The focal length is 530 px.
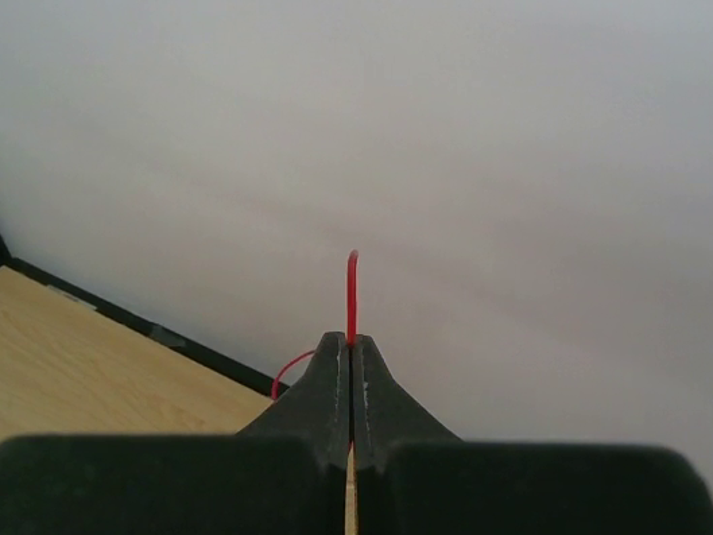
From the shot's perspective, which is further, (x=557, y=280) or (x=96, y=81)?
(x=96, y=81)

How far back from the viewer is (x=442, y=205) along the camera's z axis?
1.403 feet

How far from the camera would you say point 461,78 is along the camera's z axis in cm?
35.7

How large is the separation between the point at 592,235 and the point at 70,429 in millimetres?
613

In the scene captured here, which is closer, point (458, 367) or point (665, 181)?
point (665, 181)

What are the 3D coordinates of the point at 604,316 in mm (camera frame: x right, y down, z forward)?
(203, 40, 426)

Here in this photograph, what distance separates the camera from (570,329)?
17.74 inches

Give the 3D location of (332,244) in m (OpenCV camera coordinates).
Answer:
(-0.023, -0.022, 0.513)

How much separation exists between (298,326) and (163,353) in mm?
219

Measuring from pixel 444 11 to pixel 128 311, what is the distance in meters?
0.64

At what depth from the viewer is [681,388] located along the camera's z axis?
17.27 inches

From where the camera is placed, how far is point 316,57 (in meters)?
0.39

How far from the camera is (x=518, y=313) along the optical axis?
46.4 centimetres

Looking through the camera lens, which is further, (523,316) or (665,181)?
(523,316)

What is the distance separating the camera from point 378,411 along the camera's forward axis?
8.9 cm

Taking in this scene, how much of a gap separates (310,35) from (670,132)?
0.25 meters

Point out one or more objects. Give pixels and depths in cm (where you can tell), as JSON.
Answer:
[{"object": "red wire", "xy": [352, 287]}, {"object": "back wall", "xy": [499, 119], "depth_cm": 36.2}]

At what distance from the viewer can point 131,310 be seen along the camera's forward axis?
0.79 metres
